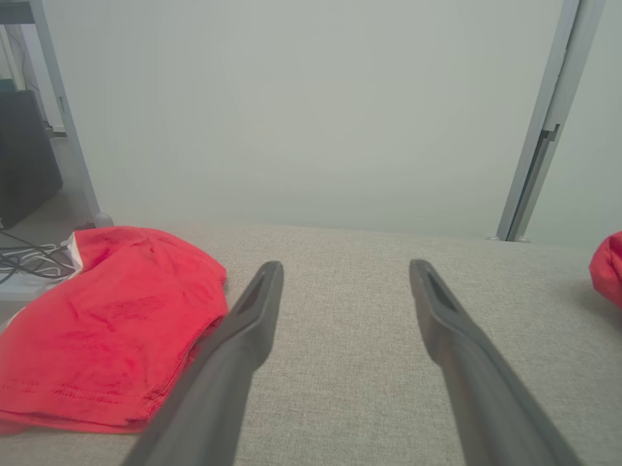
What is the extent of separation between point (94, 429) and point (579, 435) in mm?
301

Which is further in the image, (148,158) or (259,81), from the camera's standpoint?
(148,158)

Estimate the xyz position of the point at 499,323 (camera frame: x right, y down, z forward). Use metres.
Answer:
(0.167, 0.080, 0.262)

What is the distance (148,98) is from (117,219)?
313 millimetres

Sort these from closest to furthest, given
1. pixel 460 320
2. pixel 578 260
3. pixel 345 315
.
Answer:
pixel 460 320 < pixel 345 315 < pixel 578 260

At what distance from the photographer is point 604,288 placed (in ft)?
0.82

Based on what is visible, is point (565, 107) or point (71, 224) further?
point (71, 224)

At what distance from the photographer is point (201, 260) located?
0.34 meters

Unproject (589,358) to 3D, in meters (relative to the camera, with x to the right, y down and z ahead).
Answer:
(0.222, 0.101, 0.221)

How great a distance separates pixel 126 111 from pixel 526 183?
869mm

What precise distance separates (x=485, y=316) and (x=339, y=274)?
150mm

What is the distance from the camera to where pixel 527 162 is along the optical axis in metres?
0.63

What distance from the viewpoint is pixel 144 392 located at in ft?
0.66

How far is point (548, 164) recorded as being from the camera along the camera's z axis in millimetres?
630

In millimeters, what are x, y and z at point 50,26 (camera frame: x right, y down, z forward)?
(-492, -391, 652)

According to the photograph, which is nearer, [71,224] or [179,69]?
[179,69]

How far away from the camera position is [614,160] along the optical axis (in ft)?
1.95

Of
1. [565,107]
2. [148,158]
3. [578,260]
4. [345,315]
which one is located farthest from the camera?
[148,158]

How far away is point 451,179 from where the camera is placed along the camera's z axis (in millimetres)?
670

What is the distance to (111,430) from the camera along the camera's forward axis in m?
0.20

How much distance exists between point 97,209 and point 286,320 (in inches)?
29.21

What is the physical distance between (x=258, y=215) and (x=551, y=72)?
67.0 centimetres

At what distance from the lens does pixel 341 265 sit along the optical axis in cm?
35.9
